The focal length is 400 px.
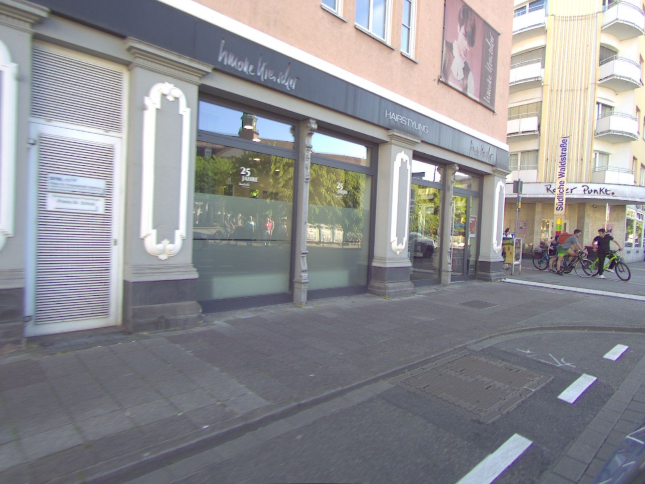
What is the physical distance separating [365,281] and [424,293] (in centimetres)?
130

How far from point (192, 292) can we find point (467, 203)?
8.14m

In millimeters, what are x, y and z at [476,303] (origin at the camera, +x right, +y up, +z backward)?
(2969, -1144, -7793)

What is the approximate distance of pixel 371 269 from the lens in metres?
8.30

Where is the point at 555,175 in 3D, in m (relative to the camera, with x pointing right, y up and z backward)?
(14.41, 3.95, -24.96)

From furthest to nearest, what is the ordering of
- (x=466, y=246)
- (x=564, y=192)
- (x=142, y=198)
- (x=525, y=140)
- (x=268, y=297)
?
1. (x=142, y=198)
2. (x=525, y=140)
3. (x=564, y=192)
4. (x=466, y=246)
5. (x=268, y=297)

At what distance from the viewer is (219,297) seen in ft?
19.3

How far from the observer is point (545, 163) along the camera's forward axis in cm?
2488

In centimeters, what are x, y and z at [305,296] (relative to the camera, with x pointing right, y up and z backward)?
(-28, -88, -675)

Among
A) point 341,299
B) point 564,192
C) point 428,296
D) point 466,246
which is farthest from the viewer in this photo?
point 564,192

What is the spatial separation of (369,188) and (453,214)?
10.2ft

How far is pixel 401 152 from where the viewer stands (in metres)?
8.15

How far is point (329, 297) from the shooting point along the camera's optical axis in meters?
7.22

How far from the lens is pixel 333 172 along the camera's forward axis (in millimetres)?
9467

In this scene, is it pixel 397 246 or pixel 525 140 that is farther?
pixel 525 140

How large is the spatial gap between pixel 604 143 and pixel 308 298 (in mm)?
25911

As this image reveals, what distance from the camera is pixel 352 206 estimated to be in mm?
8259

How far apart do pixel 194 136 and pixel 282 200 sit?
1.87 meters

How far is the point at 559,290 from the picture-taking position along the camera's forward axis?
10337 mm

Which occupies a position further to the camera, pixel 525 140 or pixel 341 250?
pixel 525 140

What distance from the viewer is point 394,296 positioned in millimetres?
7979

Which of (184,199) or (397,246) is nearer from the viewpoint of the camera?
(397,246)

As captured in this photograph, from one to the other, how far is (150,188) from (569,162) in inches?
916
